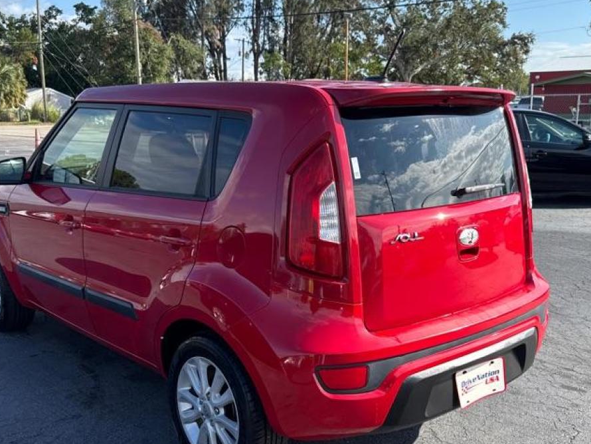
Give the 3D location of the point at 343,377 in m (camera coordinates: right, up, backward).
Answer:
(0.19, -0.60, -2.65)

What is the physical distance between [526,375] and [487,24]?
52080mm

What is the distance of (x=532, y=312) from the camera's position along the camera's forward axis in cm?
335

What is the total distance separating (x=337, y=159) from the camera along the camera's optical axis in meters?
2.72

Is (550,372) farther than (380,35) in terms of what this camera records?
No

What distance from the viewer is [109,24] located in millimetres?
57256

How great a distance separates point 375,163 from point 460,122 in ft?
2.12

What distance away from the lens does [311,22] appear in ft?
188

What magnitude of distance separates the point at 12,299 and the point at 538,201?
942 cm

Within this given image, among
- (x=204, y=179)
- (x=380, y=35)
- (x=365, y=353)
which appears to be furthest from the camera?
(x=380, y=35)

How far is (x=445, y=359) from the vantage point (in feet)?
9.44

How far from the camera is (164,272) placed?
327 centimetres

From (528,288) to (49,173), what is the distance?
117 inches

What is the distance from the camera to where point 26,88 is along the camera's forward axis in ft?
194

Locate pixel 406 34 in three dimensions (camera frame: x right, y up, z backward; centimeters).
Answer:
(810, 1353, -5089)

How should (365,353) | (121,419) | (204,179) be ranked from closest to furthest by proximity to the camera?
(365,353) → (204,179) → (121,419)

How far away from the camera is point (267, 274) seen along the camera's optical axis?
2.77 m

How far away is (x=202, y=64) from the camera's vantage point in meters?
58.5

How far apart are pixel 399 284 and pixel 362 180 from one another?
45 centimetres

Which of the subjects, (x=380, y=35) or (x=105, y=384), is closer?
(x=105, y=384)

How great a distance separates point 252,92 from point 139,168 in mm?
859

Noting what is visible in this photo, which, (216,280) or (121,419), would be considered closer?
(216,280)

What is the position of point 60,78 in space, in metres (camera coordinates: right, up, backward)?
(-22.11, 13.41, -66.41)
